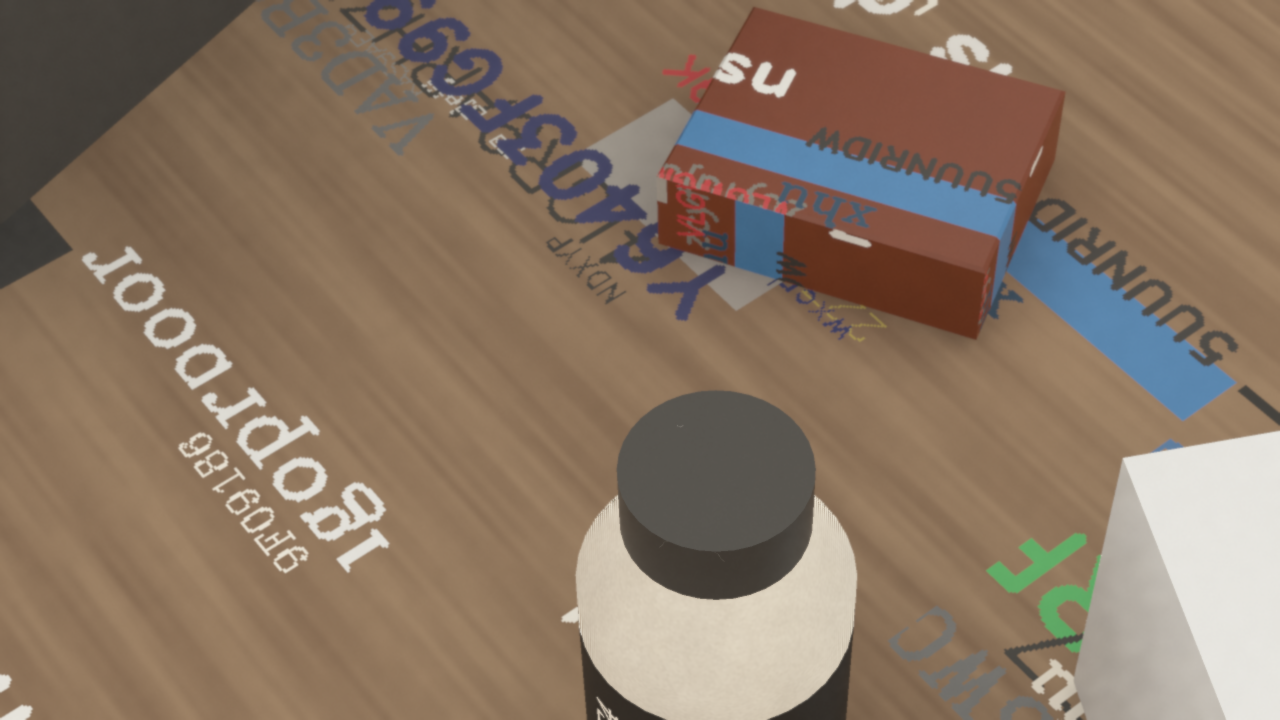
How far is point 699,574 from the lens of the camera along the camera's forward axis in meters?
0.36

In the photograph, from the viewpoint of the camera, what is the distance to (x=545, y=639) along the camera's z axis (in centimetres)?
45.4

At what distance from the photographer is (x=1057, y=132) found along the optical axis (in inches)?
20.37

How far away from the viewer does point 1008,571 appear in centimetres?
46.1

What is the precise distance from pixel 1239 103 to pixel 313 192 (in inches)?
8.15

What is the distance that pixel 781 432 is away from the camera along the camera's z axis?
36.6 cm

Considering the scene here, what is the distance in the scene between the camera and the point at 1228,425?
48.1cm

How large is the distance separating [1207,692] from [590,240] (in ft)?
0.64

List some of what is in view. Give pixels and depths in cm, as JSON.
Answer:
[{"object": "box", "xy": [860, 170], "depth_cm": 49.6}]

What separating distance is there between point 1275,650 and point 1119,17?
0.739 feet

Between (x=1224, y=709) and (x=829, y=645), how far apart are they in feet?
0.20

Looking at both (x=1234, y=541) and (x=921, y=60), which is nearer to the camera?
(x=1234, y=541)

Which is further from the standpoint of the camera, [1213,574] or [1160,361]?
[1160,361]

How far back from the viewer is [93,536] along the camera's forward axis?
0.47m

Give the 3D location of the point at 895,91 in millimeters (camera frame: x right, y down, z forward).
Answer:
(54, -57, 510)

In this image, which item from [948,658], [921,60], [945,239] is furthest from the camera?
[921,60]

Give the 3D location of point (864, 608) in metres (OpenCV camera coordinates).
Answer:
(0.043, 0.047, 0.456)

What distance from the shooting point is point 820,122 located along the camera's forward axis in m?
0.51
